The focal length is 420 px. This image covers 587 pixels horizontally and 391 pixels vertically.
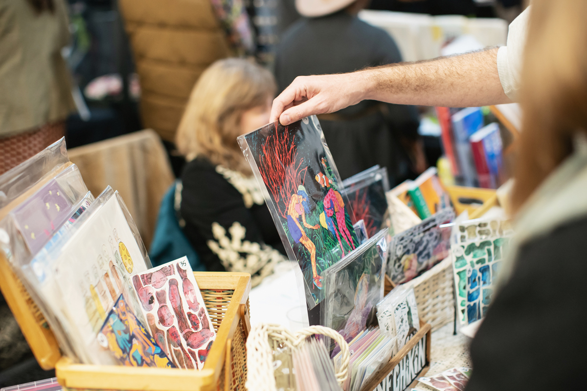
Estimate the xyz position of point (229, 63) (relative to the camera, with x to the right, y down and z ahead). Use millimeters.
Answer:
(-255, -523, 1675)

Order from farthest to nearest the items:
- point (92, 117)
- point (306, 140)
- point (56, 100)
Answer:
point (92, 117) > point (56, 100) > point (306, 140)

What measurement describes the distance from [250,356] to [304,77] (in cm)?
51

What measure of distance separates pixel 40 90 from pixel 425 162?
75.8 inches

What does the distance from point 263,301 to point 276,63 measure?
1.43 m

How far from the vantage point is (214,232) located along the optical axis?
1.45 m

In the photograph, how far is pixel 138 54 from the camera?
2375mm

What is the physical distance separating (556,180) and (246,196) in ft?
3.92

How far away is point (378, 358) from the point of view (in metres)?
0.69

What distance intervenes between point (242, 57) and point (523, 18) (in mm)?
1824

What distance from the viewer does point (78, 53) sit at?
2867 millimetres

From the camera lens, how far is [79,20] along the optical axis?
2.82 meters

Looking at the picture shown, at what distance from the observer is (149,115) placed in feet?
8.26

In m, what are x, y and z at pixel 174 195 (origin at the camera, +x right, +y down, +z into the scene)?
(-0.44, 0.00, 1.54)

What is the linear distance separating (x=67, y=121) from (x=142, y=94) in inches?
17.3

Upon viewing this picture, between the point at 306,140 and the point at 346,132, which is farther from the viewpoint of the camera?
the point at 346,132

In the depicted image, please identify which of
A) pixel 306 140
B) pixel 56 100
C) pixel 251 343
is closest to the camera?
pixel 251 343

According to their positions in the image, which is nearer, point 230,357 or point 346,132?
point 230,357

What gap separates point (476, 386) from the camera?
383 millimetres

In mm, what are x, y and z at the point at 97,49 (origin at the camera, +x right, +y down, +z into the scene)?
(-1325, -985, 2850)

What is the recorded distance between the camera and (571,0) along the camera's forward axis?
1.17ft

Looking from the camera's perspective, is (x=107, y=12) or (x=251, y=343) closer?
(x=251, y=343)

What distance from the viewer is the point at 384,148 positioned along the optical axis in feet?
6.82
